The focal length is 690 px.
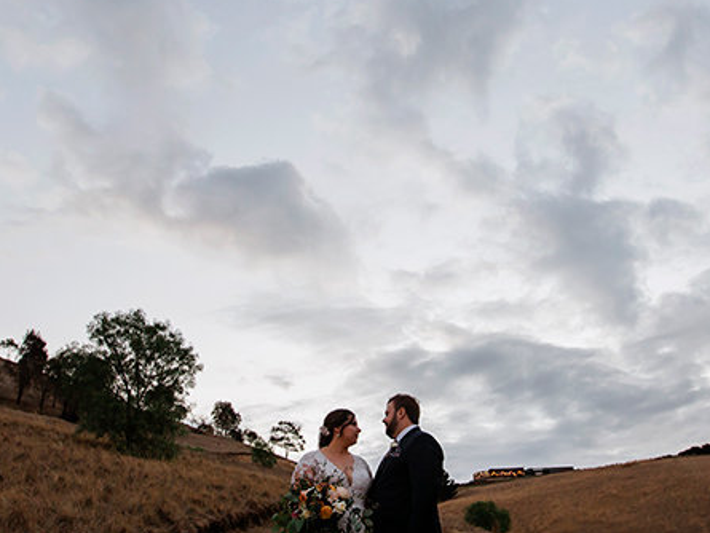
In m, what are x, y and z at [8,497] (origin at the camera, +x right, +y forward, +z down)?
(-5.70, 11.52, 3.84)

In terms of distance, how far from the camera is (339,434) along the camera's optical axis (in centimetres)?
695

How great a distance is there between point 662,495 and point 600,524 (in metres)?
10.5

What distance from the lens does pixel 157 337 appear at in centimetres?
4424

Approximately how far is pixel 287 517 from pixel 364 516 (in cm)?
72

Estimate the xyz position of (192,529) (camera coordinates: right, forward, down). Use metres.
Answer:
(-3.59, 15.37, 5.87)

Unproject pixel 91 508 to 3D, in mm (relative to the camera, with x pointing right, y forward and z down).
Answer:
(-4959, 13147, 4607)

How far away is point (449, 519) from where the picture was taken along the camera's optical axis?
206 ft

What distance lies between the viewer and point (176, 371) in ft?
145

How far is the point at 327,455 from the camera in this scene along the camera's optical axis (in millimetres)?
6884

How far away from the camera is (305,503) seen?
21.3ft

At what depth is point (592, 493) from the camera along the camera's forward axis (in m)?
78.6

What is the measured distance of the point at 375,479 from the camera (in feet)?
22.1

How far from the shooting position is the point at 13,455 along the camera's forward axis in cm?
1686
